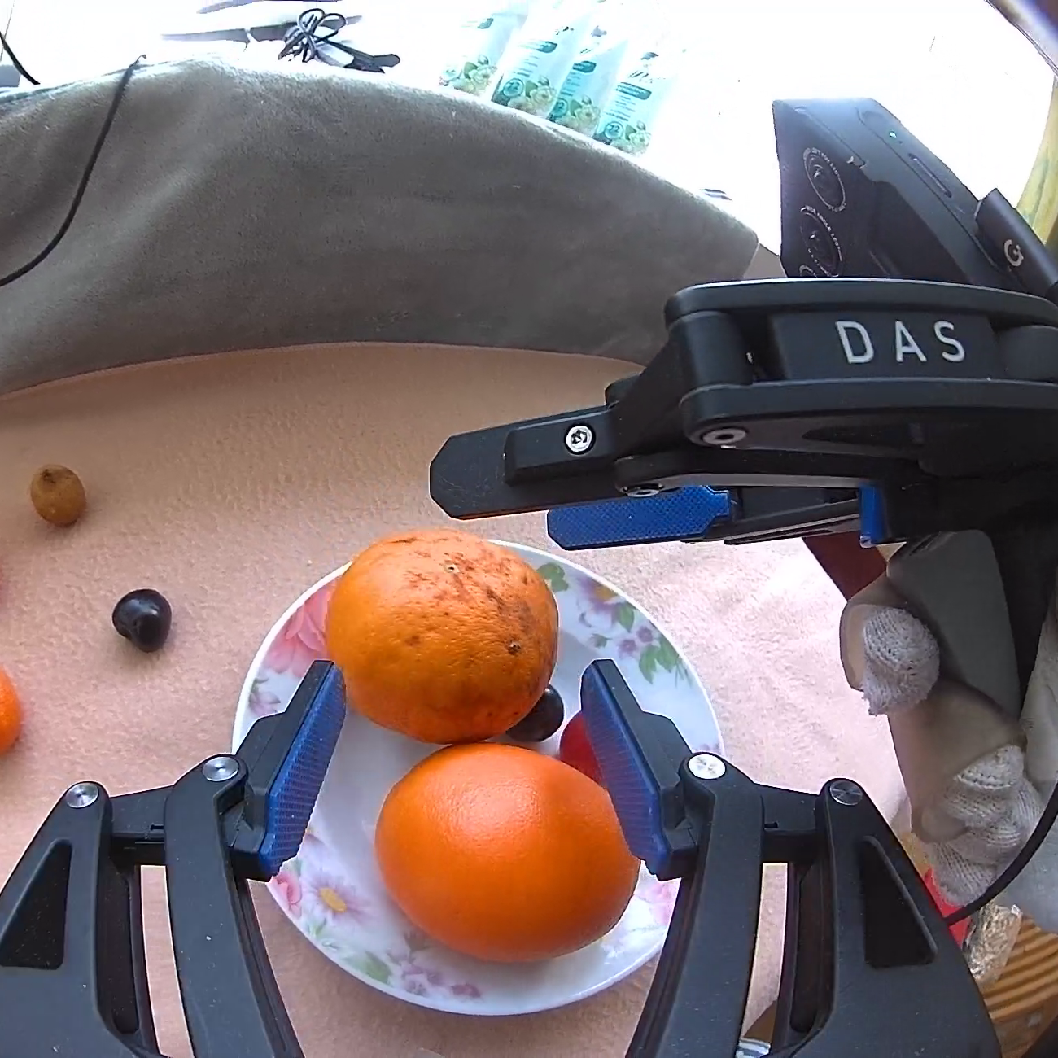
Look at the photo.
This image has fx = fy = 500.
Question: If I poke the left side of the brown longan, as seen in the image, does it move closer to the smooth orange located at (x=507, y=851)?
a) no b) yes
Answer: b) yes

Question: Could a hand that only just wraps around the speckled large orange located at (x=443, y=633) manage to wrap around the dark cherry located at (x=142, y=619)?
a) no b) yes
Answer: b) yes

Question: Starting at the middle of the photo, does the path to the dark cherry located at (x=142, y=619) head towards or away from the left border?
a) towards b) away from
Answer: a) towards

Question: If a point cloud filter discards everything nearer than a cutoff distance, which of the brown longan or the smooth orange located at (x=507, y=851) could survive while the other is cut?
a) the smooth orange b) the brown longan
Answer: b) the brown longan

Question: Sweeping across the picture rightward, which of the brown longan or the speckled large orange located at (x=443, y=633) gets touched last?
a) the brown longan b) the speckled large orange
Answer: b) the speckled large orange

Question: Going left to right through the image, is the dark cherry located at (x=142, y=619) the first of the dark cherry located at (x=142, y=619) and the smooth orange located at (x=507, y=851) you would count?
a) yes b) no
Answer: a) yes

